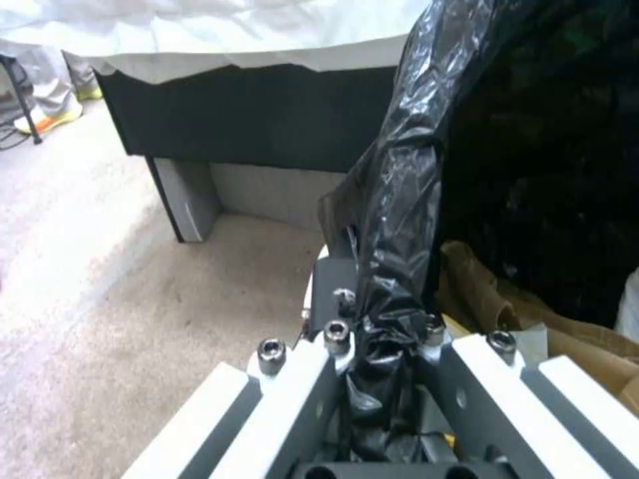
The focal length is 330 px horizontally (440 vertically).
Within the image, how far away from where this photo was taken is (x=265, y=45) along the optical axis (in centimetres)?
37.3

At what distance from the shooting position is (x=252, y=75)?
1.477 feet

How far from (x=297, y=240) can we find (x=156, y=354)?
31.3cm

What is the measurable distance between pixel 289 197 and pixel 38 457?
517 millimetres

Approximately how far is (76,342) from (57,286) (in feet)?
0.645

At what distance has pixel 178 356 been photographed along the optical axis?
55.4 centimetres

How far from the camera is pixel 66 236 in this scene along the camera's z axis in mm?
871

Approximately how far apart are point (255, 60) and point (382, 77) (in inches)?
6.08

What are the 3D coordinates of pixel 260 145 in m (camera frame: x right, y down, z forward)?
(-0.086, -0.113, 0.508)

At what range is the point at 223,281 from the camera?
658 millimetres

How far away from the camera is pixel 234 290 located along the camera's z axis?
638 mm

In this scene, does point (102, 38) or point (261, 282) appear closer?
point (102, 38)

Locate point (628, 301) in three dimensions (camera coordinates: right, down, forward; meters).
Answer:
(0.187, 0.027, 0.193)

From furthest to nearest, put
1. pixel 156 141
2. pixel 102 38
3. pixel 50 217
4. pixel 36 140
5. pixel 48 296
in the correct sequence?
pixel 36 140 > pixel 50 217 > pixel 48 296 > pixel 156 141 > pixel 102 38

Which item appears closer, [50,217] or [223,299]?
[223,299]

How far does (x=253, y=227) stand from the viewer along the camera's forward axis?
76.0 centimetres

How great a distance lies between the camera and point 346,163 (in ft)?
1.526

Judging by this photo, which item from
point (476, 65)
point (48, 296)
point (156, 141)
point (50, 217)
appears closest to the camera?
point (476, 65)

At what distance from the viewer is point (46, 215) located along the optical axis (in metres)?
0.965

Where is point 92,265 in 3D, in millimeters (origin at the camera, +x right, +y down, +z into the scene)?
(-526, 41, 767)

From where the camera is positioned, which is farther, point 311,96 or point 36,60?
point 36,60

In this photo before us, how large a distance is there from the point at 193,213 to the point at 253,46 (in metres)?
0.414

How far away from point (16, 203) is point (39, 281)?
0.443 m
